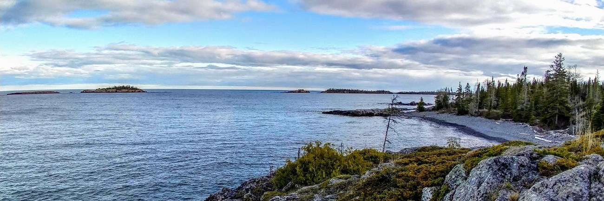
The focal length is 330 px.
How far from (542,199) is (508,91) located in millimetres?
84819

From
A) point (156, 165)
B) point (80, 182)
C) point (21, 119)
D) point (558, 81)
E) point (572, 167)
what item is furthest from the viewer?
point (21, 119)

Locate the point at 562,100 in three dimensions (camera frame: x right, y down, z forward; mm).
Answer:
(40425, 72, 51906)

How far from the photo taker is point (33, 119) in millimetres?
68000

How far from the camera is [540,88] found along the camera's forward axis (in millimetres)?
75562

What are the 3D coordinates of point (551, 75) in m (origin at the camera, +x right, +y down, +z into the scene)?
(46.94, -4.64, 62.97)

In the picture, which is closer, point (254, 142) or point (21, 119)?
point (254, 142)

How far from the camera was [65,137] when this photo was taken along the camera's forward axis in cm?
4562

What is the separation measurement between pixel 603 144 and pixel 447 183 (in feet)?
12.1

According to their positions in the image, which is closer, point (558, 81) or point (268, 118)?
point (558, 81)

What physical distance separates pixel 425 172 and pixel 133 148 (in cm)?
3749

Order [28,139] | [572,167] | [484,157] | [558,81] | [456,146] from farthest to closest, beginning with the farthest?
[558,81] → [28,139] → [456,146] → [484,157] → [572,167]

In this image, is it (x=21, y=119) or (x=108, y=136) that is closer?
(x=108, y=136)

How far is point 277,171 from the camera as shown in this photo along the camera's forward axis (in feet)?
56.3

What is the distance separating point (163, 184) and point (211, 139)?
20.4m

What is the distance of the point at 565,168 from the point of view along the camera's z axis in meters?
6.13

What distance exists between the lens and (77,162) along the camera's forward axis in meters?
31.3

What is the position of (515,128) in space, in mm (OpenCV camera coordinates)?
(35232, 4590, 55062)

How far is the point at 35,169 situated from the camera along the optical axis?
94.0 ft

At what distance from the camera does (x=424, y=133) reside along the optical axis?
55.7 m

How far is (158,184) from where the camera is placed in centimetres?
2533

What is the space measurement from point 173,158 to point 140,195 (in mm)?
10674

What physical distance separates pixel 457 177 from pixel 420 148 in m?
9.87
